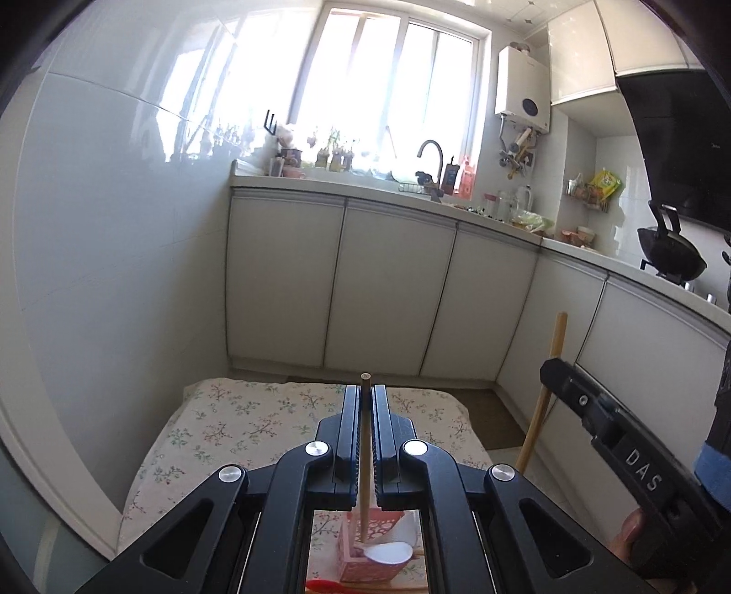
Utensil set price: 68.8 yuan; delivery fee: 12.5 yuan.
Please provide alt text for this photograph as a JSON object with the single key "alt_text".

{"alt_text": "A black gripper in a bright kitchen with white cabinets, a window and a floral cloth."}

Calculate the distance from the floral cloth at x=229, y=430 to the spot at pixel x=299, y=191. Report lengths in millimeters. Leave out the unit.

747

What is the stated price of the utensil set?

The stated price of the utensil set is 68.8 yuan.

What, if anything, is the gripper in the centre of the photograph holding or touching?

A thin wooden stick

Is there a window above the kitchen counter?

Yes, there is a window above the counter.

